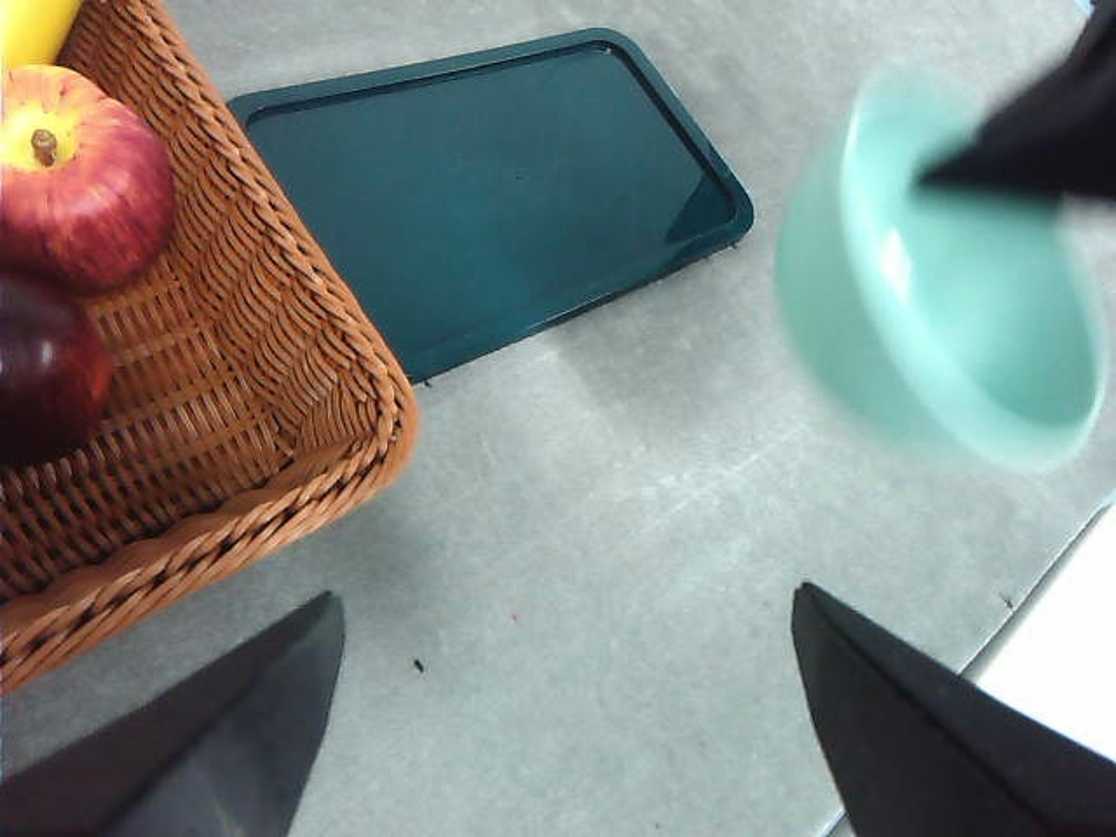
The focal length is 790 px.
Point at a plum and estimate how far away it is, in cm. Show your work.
Location: (44, 367)
Edges: (55, 290), (55, 457)
Apparent size = 457 - 290 = 167 px
Actual size ≈ 5.5 cm
Depth = focal length * actual size / apparent size = 790 * 5.5 / 167 = 26.0 cm
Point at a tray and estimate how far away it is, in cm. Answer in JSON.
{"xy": [490, 194], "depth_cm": 41.3}
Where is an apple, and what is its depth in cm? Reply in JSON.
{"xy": [79, 175], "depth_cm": 25.7}
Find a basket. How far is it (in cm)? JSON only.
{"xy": [229, 393], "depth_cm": 31.4}
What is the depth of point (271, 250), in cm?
29.4
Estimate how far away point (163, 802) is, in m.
0.08
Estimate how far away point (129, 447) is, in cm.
29.1
